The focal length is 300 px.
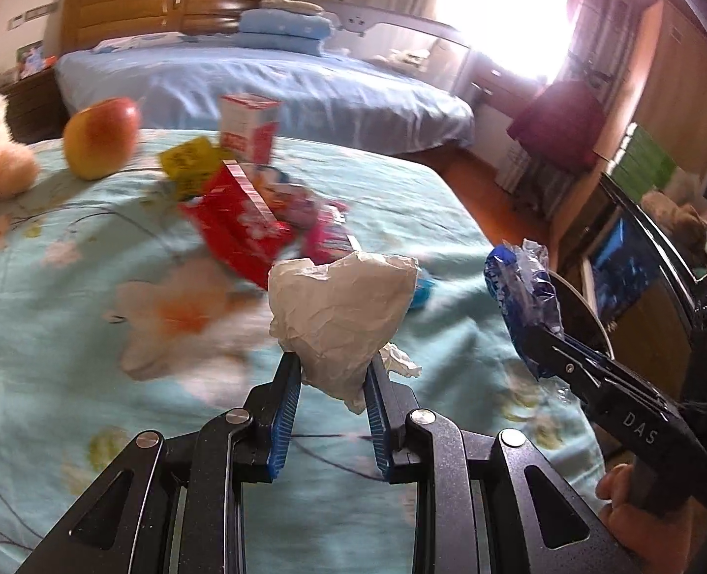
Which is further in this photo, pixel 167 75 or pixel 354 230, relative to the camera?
pixel 167 75

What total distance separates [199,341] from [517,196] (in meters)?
2.502

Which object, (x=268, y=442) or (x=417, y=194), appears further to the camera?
(x=417, y=194)

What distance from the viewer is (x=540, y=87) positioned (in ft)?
5.431

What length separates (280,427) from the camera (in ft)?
0.254

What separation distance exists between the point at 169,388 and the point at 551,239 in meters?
2.169

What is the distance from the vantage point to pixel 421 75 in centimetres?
157.0

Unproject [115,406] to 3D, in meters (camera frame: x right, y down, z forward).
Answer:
(-0.116, 0.060, 0.108)

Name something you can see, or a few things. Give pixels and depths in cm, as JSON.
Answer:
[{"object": "crumpled white paper tissue", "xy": [343, 310], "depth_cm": 10.2}, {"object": "pale green floral cloth", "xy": [97, 265], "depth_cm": 15.4}, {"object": "yellow packet", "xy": [186, 162], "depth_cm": 20.2}]

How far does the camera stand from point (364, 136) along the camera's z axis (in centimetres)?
74.4

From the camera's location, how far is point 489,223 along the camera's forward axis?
1571 millimetres

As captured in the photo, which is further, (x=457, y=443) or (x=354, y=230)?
(x=354, y=230)

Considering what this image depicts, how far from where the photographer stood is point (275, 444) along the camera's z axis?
7.2 cm

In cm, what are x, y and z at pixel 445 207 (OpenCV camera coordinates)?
(11.1, -9.4, 34.6)

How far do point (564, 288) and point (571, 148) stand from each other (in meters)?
1.801

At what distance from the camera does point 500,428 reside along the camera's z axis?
166 mm

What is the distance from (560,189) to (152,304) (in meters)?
2.569

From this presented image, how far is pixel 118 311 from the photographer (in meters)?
0.141
